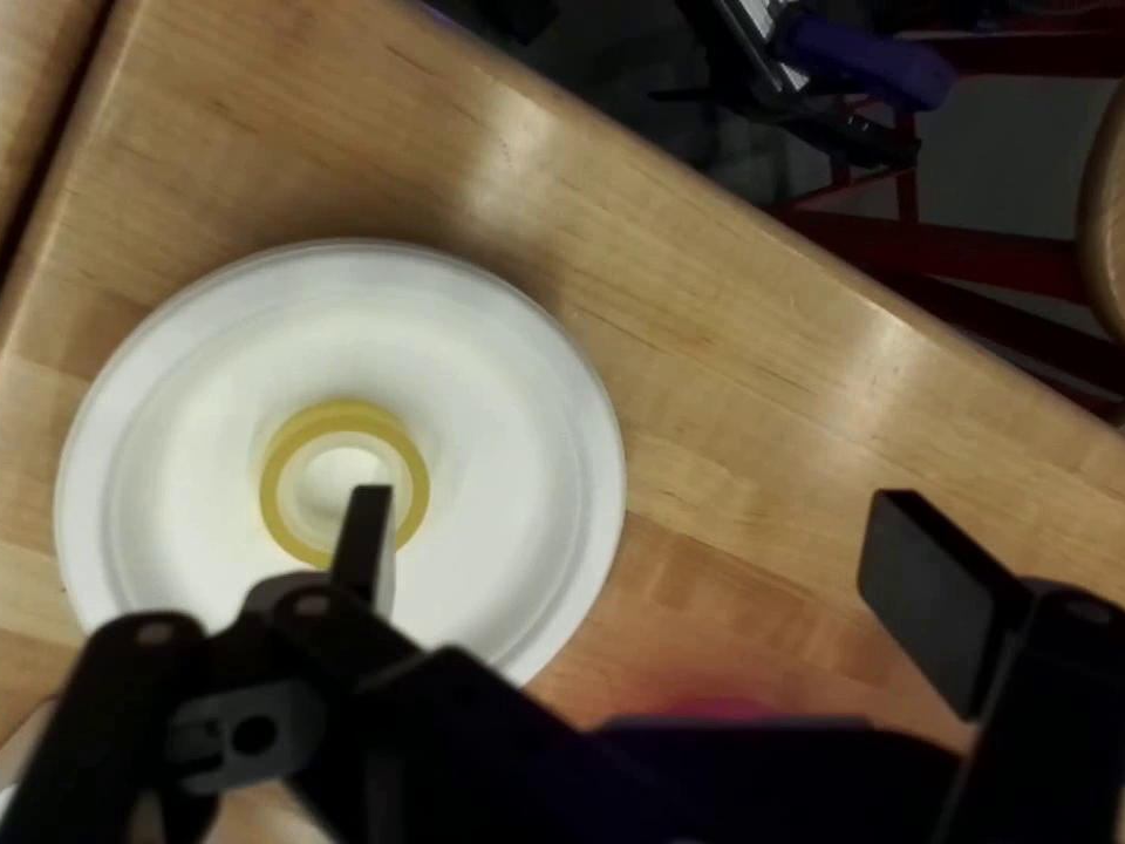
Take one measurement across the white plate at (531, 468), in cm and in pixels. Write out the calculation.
Real span ~ 14.8 cm
Opposite edges: (74, 418), (625, 483)
Span in the image = sqrt((625 - 74)**2 + (483 - 418)**2) = 555 px
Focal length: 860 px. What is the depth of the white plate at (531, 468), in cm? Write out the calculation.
Depth = focal length * real span / span in the image = 860 * 14.8 / 555 = 22.9 cm
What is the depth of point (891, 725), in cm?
34.8
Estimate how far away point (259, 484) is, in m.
0.24
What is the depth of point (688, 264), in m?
0.26
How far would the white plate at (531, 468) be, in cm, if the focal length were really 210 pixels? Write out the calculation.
Depth = focal length * real span / span in the image = 210 * 14.8 / 555 = 5.6 cm
